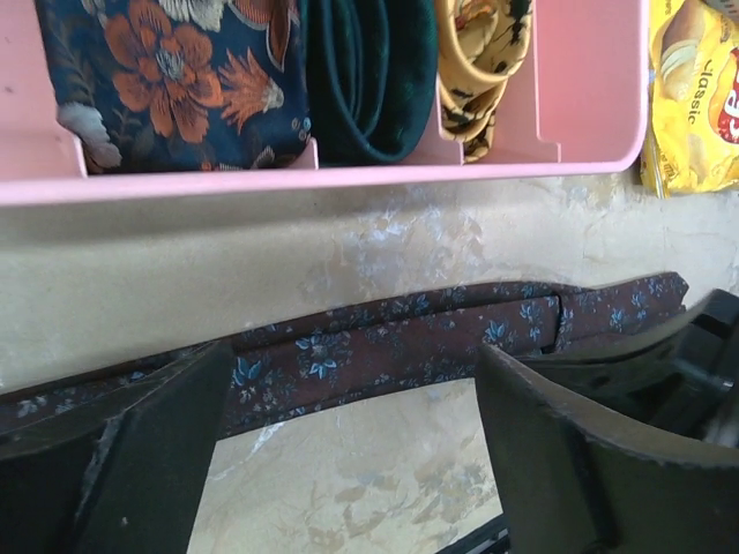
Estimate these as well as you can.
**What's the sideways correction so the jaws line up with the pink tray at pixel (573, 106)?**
113mm right

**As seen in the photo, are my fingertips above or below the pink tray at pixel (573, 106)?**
Below

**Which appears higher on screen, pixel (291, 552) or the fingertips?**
The fingertips

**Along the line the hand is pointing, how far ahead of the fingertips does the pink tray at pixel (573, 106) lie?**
About 144mm

